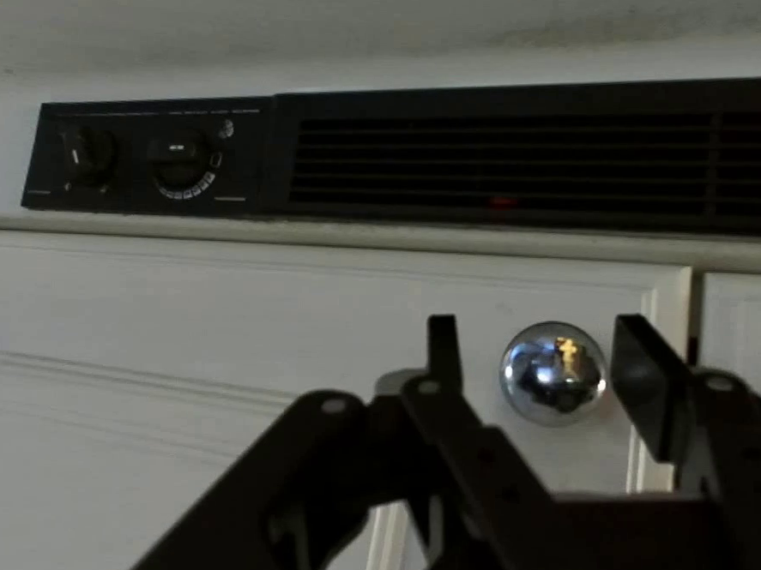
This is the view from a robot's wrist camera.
Determine whether the round chrome knob is wider than 2 inches. Write 1 for yes and 0 for no.
0
Could you figure out which of the white cabinet door and the round chrome knob is farther away? Answer in a sentence.
Of the white cabinet door and the round chrome knob, the one sitting further away is the white cabinet door.
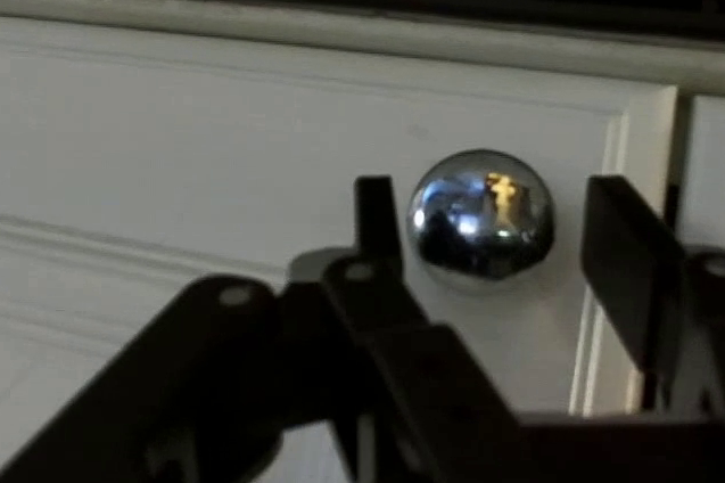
Could you figure out which of the white cabinet door and the round chrome knob is farther away? Answer in a sentence.
Of the white cabinet door and the round chrome knob, the one sitting further away is the white cabinet door.
